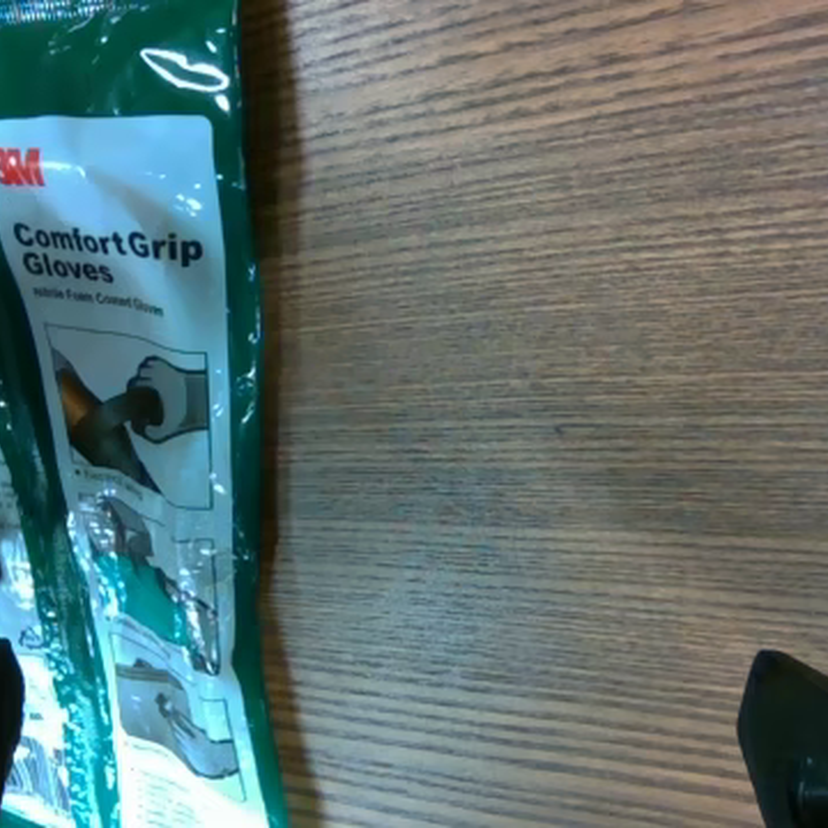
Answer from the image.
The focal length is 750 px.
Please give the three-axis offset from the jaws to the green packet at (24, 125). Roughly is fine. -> 77 millimetres to the left, then 61 millimetres up, then 98 millimetres forward
